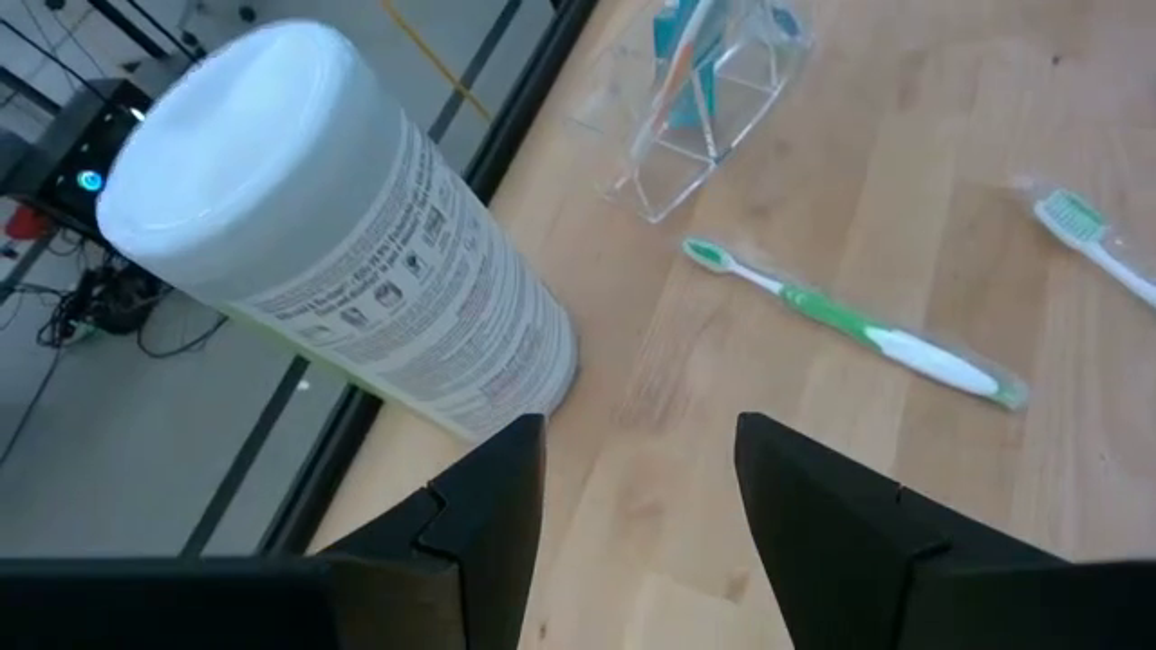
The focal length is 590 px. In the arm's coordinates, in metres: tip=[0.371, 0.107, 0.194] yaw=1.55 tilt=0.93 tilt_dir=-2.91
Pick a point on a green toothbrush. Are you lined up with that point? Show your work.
Green toothbrush: pixel (867, 334)
Where the gripper would land if lowered vertically: (744, 581)
Error right in the picture ≈ 0.078 m
Error up in the picture ≈ 0.109 m
Picture right, in the arm's axes = (cos(yaw), sin(yaw)) = (cos(1.55), sin(1.55)) = (0.021, 1.000)
Picture up, in the arm's axes = (-sin(yaw), cos(yaw)) = (-1.000, 0.021)
Move = error right × picture right + error up × picture up = 0.078 × (0.021, 1.000) + 0.109 × (-1.000, 0.021) = (-0.107, 0.080) m
Target = tip + move = (0.371, 0.107) + (-0.107, 0.080) = (0.264, 0.187) m
Distance to move = √((-0.107)² + 0.080²) = 0.134 m
Lined up (within 0.02 m)? 0.134 ≥ 0.02, so no
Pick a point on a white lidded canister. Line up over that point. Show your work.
White lidded canister: pixel (345, 253)
Where the gripper would land if lowered vertically: (744, 581)
Error right in the picture ≈ -0.102 m
Error up in the picture ≈ 0.084 m
Picture right, in the arm's axes = (cos(yaw), sin(yaw)) = (cos(1.55), sin(1.55)) = (0.021, 1.000)
Picture up, in the arm's axes = (-sin(yaw), cos(yaw)) = (-1.000, 0.021)
Move = error right × picture right + error up × picture up = -0.102 × (0.021, 1.000) + 0.084 × (-1.000, 0.021) = (-0.086, -0.100) m
Target = tip + move = (0.371, 0.107) + (-0.086, -0.100) = (0.285, 0.007) m
Distance to move = √((-0.086)² + (-0.100)²) = 0.132 m
Lined up before the move (within 0.02 m)? 0.132 ≥ 0.02, so no
